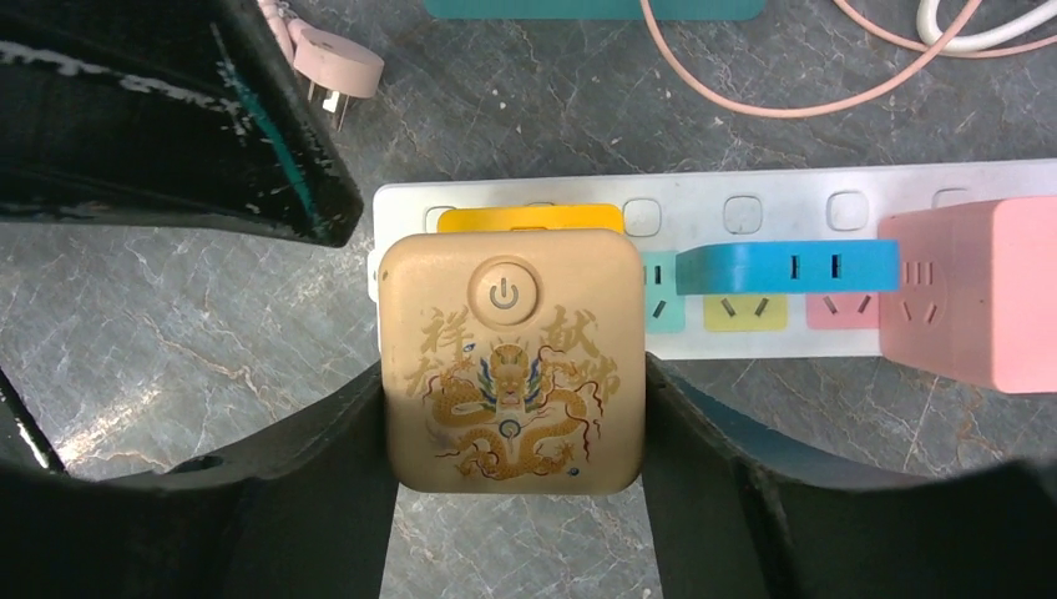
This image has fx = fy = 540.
Prompt: Placing cropped thumbnails of the beige cube plug located at (512, 362) and the white power strip side by side in their original left-to-right order, which would be at the left end, the white power strip or the beige cube plug located at (512, 362)? Return JSON.
Response: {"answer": "the beige cube plug"}

Prompt: Sweeping the gripper from the image's right edge toward its left edge, which object does it meet first, the white power strip or the pink cube located at (972, 293)? Return JSON.
Response: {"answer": "the pink cube"}

Prompt: To keep the pink cube located at (972, 293) from colliding with the beige cube plug located at (512, 362), which sideways direction in the image should it not be moved, right or left? Return JSON.
Response: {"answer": "left"}

Prompt: Stretching a string straight from the camera to each, which of the beige cube plug located at (512, 362) or the pink cube located at (972, 293) needs more string? Return JSON.
Response: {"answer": "the pink cube"}

Prompt: Scanning the photo from top to bottom, which of the pink cube located at (972, 293) or the white power strip would you reach last? Return JSON.
Response: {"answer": "the pink cube"}

